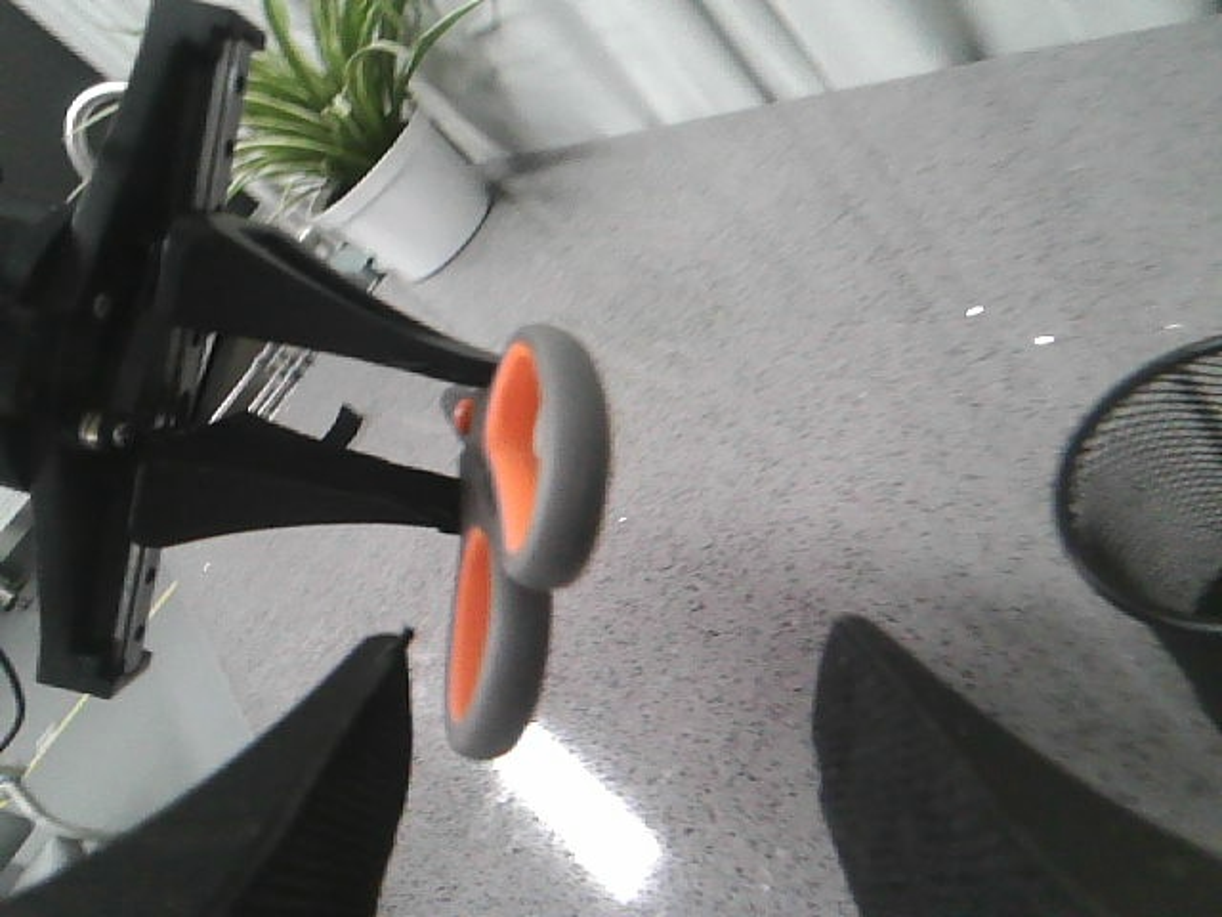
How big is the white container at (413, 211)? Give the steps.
Actual size ~ 14.8 cm
Edge pixels: (369, 253), (462, 156)
Apparent size = sqrt((462 - 369)**2 + (253 - 156)**2) = 134 px
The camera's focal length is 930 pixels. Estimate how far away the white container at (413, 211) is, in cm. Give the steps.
Distance = focal length * actual size / apparent size = 930 * 14.8 / 134 = 102.7 cm
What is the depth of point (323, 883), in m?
0.082
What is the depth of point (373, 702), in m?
0.095
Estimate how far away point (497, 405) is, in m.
0.191
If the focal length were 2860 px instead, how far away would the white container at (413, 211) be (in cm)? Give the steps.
Distance = focal length * actual size / apparent size = 2860 * 14.8 / 134 = 315.9 cm
